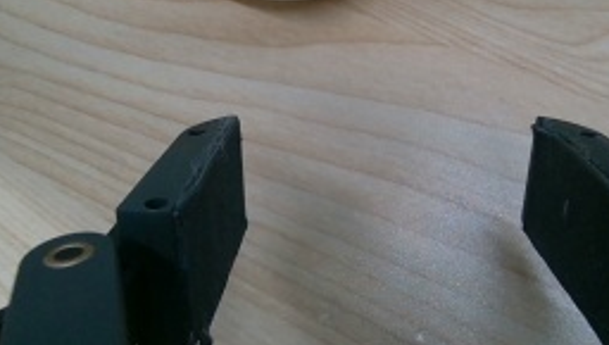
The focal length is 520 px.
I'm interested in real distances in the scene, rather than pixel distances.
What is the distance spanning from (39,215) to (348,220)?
0.259ft

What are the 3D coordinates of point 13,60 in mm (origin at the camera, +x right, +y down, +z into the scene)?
(-90, -35, 165)

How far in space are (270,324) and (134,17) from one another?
4.24 inches

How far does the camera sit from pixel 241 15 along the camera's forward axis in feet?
0.521

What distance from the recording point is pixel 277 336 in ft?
0.370

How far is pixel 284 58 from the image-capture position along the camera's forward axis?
0.485ft

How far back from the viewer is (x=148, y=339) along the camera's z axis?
0.253ft

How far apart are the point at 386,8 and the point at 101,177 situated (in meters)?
0.093

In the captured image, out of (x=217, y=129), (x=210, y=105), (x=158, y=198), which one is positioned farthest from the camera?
(x=210, y=105)

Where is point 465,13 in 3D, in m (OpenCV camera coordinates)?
(0.047, -0.047, 0.145)

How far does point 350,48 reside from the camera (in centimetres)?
14.6

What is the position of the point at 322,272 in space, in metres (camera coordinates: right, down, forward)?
(0.004, 0.022, 0.117)

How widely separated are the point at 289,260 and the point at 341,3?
8.1 cm

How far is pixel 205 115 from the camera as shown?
0.470 feet

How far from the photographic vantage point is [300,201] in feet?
0.415

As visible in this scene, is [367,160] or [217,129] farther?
[367,160]

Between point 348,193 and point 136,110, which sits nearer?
point 348,193

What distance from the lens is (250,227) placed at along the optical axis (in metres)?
0.125

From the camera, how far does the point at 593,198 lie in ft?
0.250

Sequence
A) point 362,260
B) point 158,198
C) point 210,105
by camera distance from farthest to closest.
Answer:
point 210,105 > point 362,260 > point 158,198

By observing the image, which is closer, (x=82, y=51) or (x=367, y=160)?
(x=367, y=160)

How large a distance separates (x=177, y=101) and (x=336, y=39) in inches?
1.92
